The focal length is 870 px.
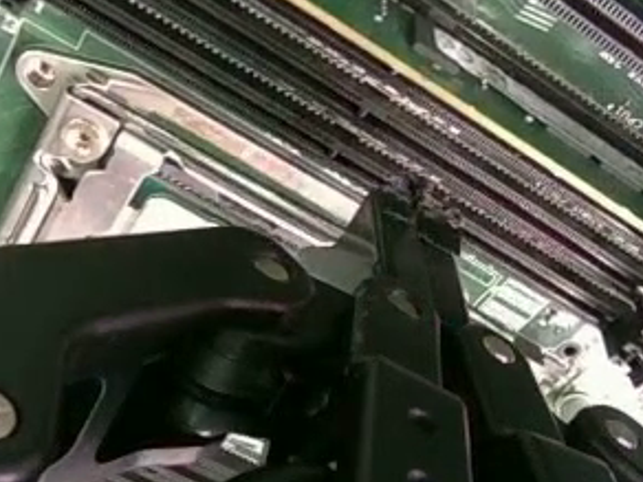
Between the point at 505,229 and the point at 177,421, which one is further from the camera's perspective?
the point at 505,229

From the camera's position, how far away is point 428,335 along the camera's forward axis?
0.380 ft

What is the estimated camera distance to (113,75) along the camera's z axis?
0.535ft

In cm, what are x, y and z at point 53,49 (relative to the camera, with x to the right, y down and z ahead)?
(-4.9, -3.5, 16.3)

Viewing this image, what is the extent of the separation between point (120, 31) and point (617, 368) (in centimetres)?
12.8

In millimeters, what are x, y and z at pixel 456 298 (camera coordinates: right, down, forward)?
(21, 9, 136)

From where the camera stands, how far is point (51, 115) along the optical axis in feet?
0.544

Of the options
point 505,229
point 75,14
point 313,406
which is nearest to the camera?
point 313,406

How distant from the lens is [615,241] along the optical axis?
0.174 metres

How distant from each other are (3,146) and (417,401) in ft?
0.379

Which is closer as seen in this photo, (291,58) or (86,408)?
(86,408)

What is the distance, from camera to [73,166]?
170 millimetres

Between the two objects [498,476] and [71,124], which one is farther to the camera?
[71,124]

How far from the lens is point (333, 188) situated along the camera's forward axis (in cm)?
17.3

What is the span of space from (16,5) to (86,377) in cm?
7.8

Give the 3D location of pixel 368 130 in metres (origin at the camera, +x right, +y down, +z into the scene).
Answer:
(0.009, -0.020, 0.163)

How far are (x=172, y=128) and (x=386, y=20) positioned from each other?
0.163ft

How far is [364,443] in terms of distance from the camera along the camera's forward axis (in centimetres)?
8.4

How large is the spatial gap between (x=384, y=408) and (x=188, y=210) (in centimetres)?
9.1

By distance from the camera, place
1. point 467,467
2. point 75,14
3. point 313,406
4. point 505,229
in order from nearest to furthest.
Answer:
point 467,467 → point 313,406 → point 75,14 → point 505,229

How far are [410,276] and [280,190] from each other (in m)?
0.051

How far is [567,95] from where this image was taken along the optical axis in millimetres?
158

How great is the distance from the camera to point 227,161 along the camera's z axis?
171 mm
